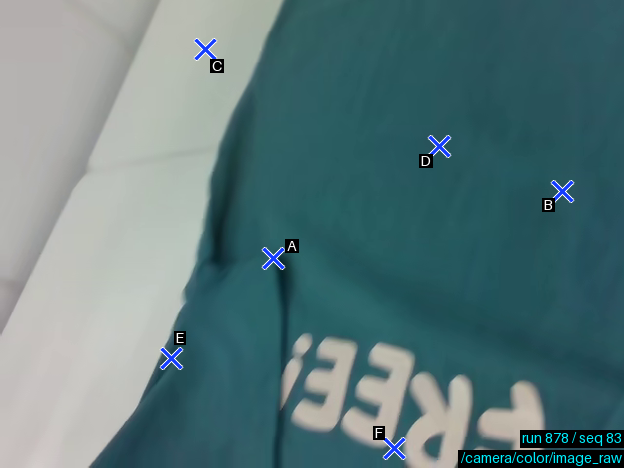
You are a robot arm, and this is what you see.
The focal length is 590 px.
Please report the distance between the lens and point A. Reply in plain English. Point A sits about 438 millimetres away.
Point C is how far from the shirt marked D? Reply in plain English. Straight line: 409 millimetres.
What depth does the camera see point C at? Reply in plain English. Maybe 696 millimetres.
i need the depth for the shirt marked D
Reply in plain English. 385 millimetres.
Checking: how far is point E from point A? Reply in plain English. Roughly 111 millimetres in a straight line.
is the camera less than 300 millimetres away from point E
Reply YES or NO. NO.
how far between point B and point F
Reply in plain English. Somewhere around 161 millimetres.
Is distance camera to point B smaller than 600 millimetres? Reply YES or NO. YES.
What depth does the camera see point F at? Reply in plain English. 311 millimetres, roughly.
